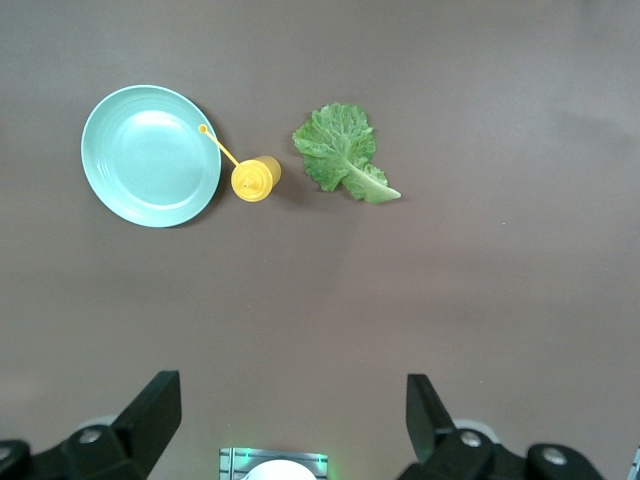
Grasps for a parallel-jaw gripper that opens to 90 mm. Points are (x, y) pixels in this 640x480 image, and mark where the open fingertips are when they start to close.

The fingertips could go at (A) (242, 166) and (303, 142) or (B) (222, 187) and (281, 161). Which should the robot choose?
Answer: B

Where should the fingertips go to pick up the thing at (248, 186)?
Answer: [[224, 177], [276, 159]]

